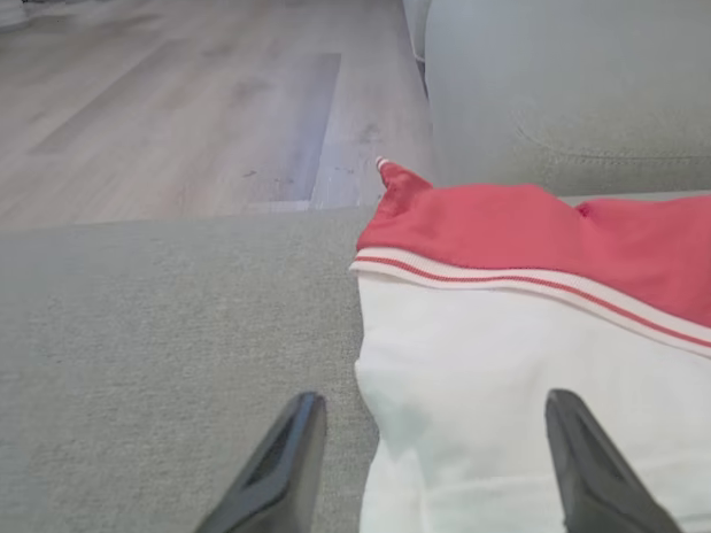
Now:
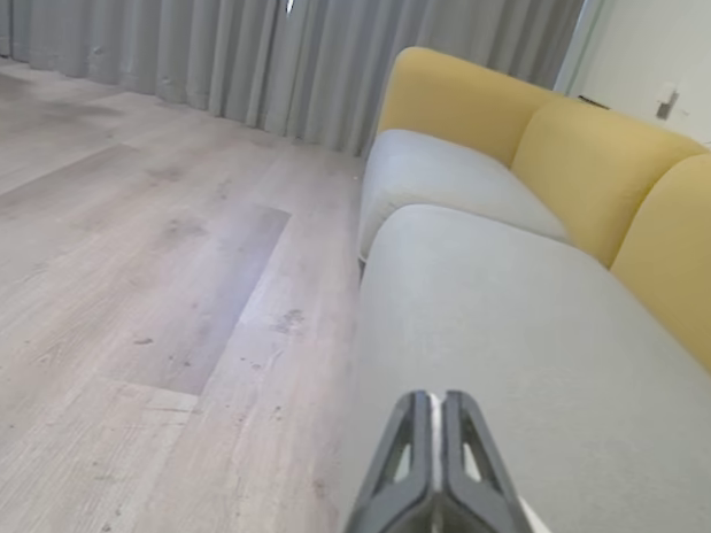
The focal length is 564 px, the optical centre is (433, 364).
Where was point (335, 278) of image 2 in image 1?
[400, 92]
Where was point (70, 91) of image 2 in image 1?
[109, 11]
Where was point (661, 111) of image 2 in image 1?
out of view
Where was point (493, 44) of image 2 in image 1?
out of view
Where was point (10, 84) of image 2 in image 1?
[57, 21]
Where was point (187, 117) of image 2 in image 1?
[219, 2]
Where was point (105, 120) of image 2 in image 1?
[148, 25]
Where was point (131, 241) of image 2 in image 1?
[210, 107]
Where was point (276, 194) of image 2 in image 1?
[323, 41]
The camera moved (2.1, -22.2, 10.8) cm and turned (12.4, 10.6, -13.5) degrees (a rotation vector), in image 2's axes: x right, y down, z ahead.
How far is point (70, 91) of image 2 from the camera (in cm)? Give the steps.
Match in image 1: (109, 11)
Lens distortion: too large to triangulate
Depth ≈ 253.2 cm
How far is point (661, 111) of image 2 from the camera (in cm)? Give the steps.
Match in image 1: out of view, so can't triangulate
Depth ≈ 195.3 cm
